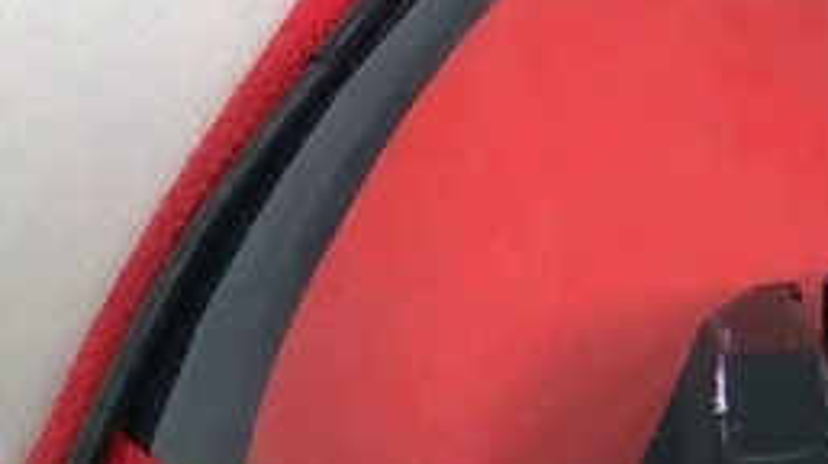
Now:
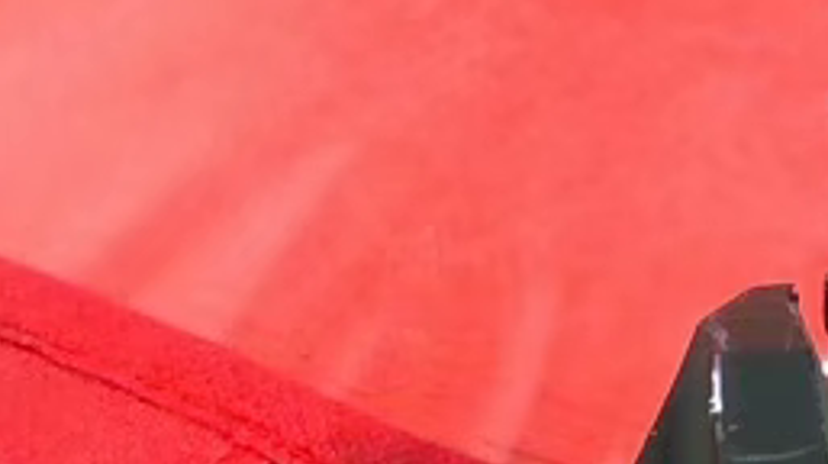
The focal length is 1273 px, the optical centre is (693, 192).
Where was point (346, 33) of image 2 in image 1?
out of view
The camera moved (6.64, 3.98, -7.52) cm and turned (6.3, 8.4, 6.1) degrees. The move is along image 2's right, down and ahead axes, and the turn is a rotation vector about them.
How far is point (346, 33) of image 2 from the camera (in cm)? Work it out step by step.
Match in image 1: out of view, so can't triangulate
Estimated depth: about 18.5 cm
